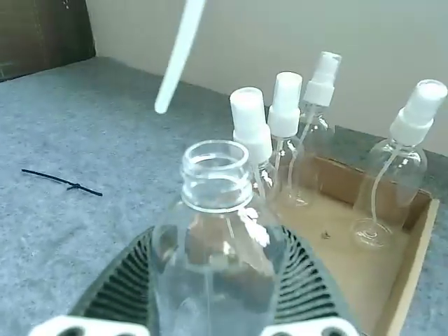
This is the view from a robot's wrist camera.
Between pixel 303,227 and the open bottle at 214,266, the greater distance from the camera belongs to pixel 303,227.
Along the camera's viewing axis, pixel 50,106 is 0.496 m out.
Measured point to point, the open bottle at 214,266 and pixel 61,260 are 0.214 m apart.
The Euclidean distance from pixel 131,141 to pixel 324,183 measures 0.250 m.
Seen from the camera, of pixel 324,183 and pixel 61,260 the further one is pixel 324,183.
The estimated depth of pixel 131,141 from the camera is 0.416 m.
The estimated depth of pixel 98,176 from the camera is 0.350 m.
